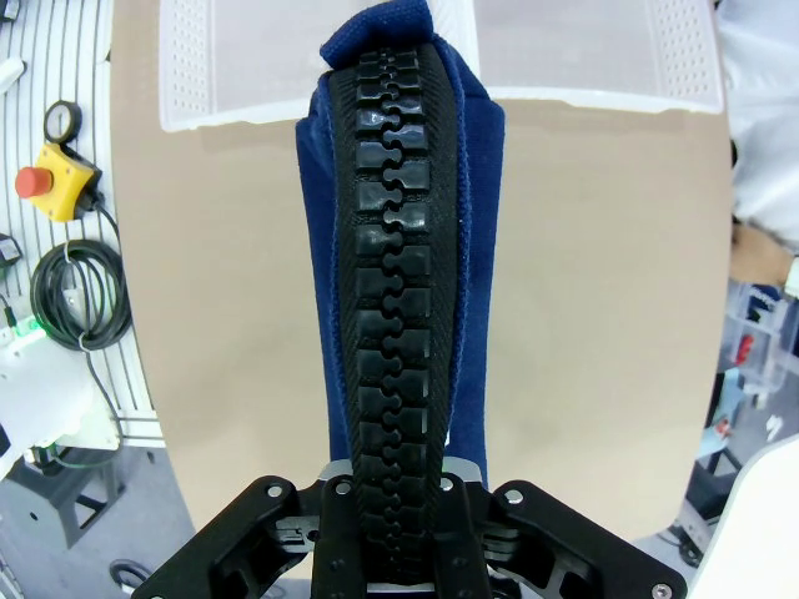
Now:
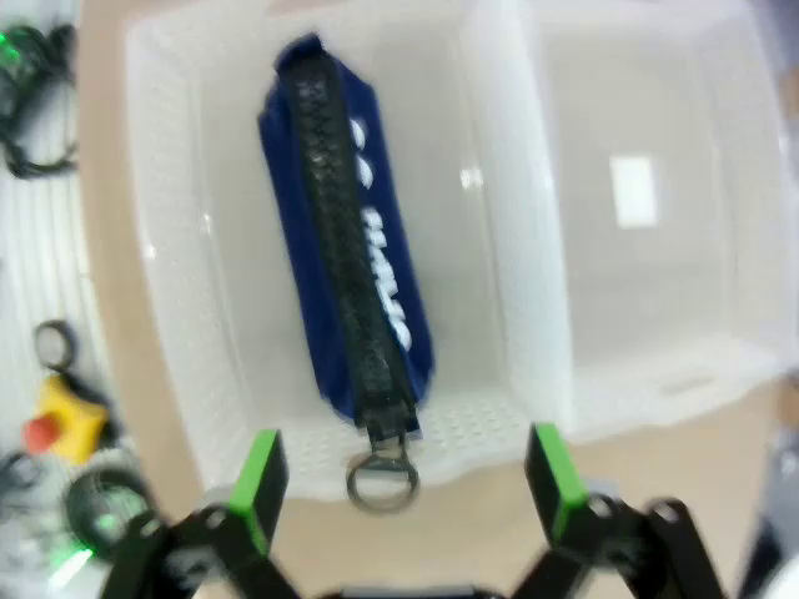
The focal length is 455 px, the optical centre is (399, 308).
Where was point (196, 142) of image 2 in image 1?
out of view
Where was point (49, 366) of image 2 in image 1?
[52, 140]
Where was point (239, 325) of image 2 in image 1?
[220, 36]
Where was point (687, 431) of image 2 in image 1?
[623, 192]
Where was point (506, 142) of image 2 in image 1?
out of view
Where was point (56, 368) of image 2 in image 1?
[58, 142]
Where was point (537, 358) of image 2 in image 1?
[450, 40]
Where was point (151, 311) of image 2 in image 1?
[154, 34]
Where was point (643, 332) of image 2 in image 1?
[567, 77]
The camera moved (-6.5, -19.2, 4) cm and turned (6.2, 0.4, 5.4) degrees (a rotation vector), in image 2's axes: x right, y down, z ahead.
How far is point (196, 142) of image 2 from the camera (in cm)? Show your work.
Same point in image 1: out of view, so can't triangulate
Depth: about 27.2 cm
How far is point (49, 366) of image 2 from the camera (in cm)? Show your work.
Same point in image 1: (52, 140)
Lens distortion: too large to triangulate
Depth: about 40.8 cm
